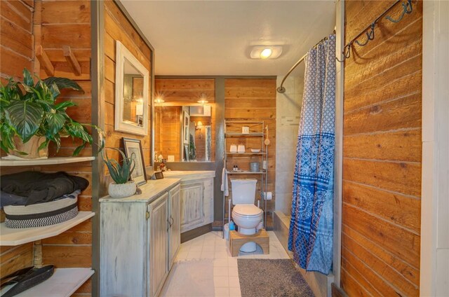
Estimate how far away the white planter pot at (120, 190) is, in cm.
129.4
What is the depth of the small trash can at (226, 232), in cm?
266.3
